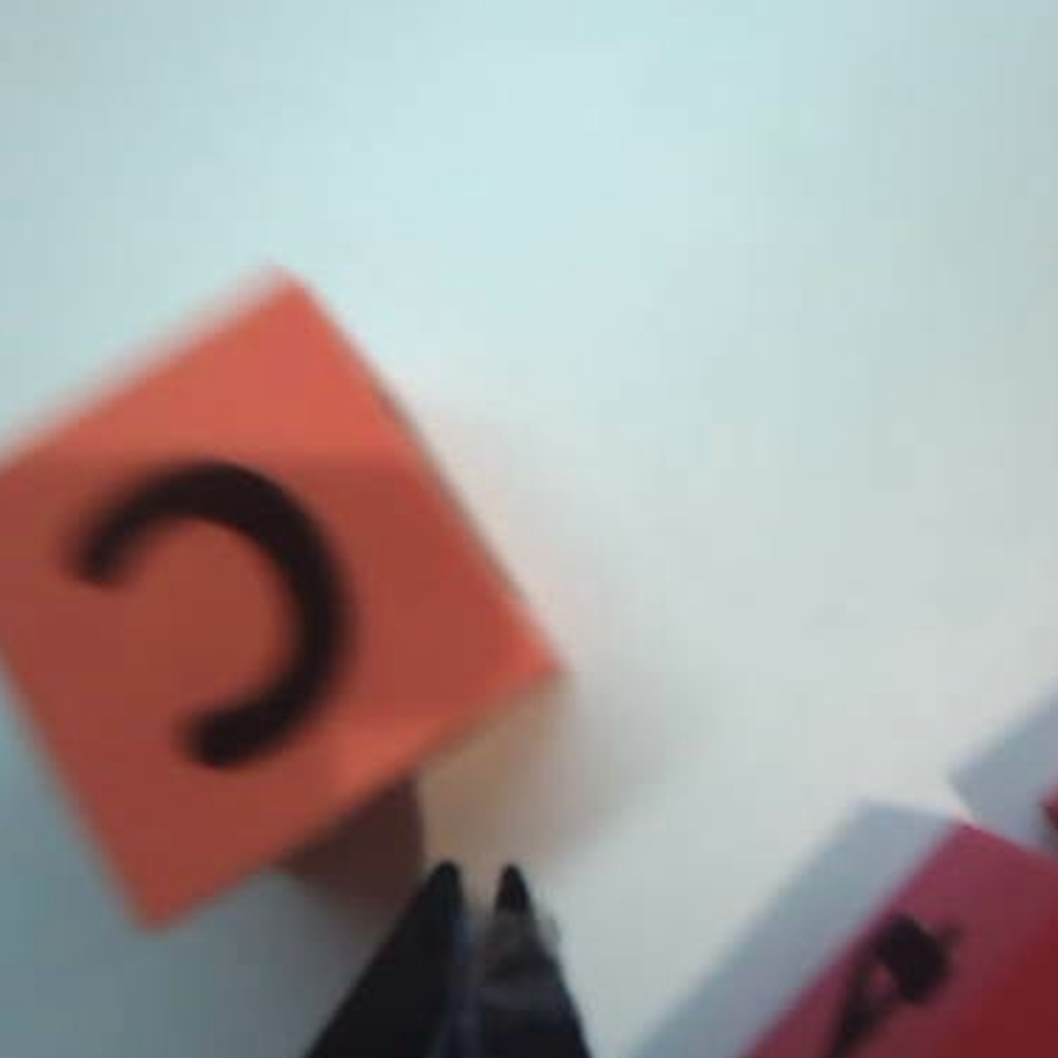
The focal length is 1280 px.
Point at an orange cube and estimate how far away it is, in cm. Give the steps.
Location: (232, 588)
Endpoints: (105, 396), (358, 806)
Size in the image = √((358 - 105)² + (806 - 396)²) = 482 px
Physical size ≈ 5.0 cm
Distance from the camera = focal length × physical size / size in the image = 1280 × 5.0 / 482 = 13.3 cm
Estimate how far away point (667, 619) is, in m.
0.181
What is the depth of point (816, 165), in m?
0.192
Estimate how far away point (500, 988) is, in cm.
8.1
